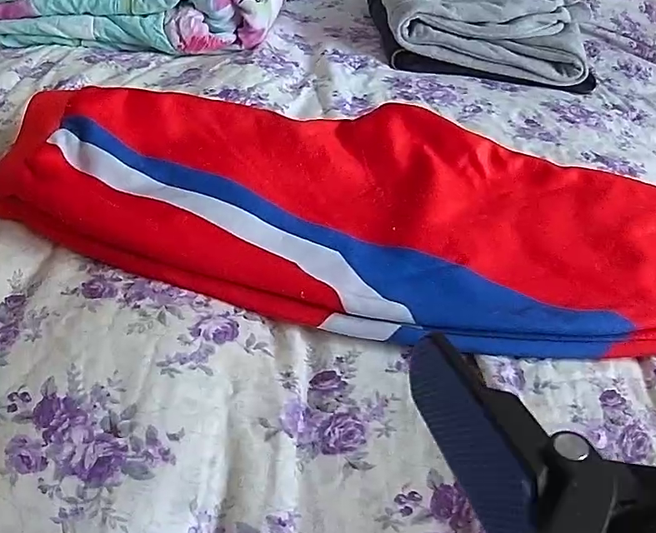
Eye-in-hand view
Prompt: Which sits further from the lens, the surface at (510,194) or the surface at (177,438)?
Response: the surface at (510,194)

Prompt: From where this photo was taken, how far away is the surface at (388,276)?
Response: 25.9 cm

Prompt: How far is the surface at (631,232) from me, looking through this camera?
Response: 29.9 cm

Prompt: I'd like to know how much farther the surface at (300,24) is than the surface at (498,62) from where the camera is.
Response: 8.2 cm

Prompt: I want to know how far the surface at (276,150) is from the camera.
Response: 31.3 cm

